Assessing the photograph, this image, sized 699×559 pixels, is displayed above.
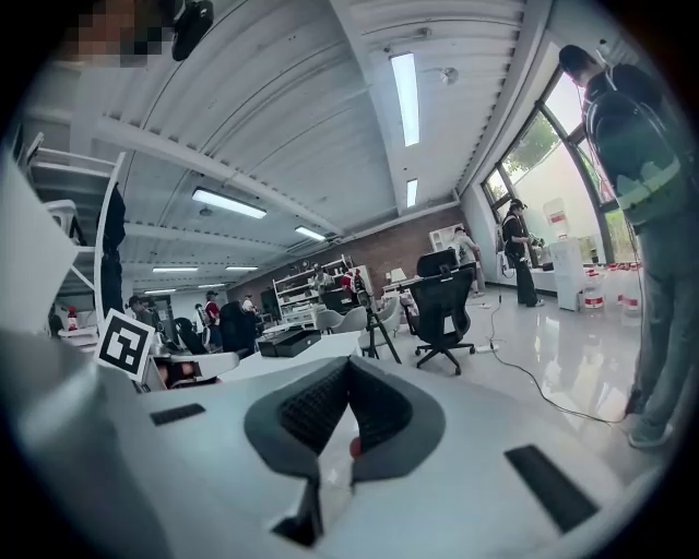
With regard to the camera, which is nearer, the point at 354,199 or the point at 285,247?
the point at 354,199

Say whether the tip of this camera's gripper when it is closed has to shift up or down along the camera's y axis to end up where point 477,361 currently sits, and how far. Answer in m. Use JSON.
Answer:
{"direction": "down", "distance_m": 0.748}

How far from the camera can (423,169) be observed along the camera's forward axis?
2814 millimetres

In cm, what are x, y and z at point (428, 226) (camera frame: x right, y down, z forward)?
(235.6, -146.9, 447.4)

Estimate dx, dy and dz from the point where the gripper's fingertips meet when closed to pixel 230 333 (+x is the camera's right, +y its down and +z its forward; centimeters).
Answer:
(-113.4, 50.2, 125.7)

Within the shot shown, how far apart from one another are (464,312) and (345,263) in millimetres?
3870

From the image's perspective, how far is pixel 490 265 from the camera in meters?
3.523

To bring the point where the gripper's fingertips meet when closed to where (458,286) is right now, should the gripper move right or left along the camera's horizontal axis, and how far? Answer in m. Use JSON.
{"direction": "right", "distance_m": 0.833}

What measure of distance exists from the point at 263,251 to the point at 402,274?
4347 mm

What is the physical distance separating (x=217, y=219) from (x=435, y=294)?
368.0 cm

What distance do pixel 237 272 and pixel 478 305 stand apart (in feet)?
21.520

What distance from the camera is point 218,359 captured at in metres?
0.177

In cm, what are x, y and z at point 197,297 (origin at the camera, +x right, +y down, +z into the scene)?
(-483.2, 67.4, 417.3)

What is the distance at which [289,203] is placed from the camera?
9.177ft

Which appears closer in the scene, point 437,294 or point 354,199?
point 437,294

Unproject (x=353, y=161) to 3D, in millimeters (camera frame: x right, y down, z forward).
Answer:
(75, -1793, 2262)

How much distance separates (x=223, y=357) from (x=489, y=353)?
78.72 inches

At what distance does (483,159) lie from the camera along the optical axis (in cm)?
231.4

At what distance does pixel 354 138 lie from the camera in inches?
71.25

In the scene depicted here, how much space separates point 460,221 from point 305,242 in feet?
15.560

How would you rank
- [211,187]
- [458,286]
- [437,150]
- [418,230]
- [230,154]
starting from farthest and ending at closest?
1. [418,230]
2. [437,150]
3. [211,187]
4. [230,154]
5. [458,286]

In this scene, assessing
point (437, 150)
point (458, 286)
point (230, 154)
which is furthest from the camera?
point (437, 150)

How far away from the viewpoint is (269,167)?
6.326ft

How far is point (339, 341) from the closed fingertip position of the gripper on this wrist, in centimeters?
74.6

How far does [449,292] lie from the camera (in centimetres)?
113.3

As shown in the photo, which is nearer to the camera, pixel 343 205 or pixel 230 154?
pixel 230 154

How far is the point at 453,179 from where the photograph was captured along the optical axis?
3.339m
